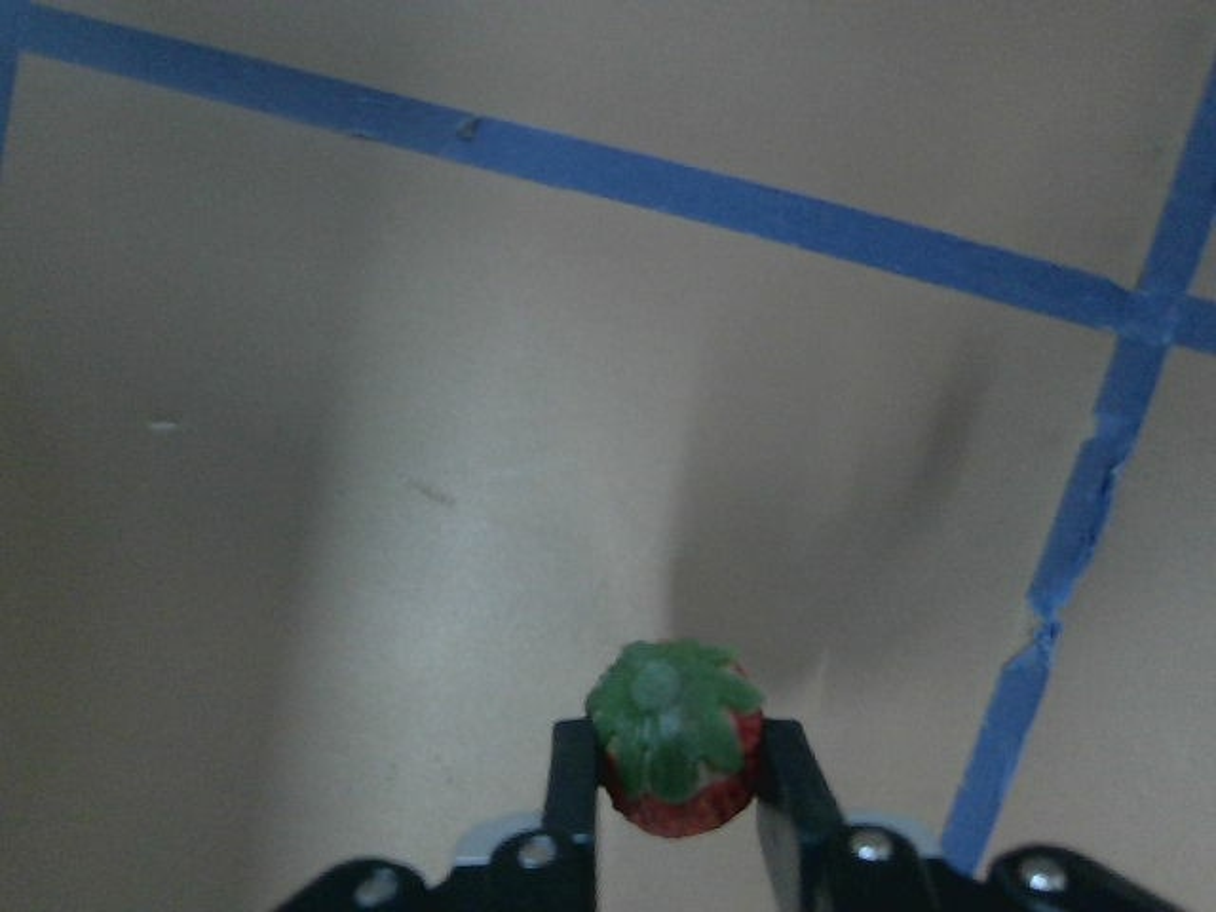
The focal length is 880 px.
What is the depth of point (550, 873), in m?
0.109
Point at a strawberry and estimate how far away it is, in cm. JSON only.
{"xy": [673, 711], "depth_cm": 13.9}
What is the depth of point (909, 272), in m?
0.174
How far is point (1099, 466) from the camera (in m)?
0.176
